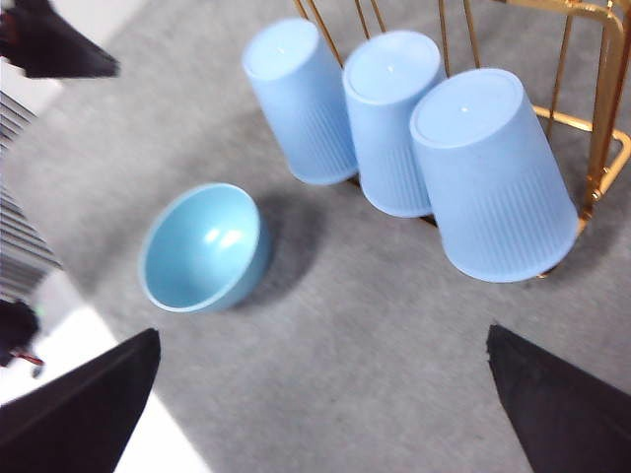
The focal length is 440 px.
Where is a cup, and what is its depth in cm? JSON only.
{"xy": [505, 212], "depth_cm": 23.0}
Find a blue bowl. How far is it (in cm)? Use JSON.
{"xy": [207, 248], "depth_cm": 42.8}
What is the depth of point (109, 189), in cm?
55.7
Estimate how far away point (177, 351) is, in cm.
40.8
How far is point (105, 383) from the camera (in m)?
0.097
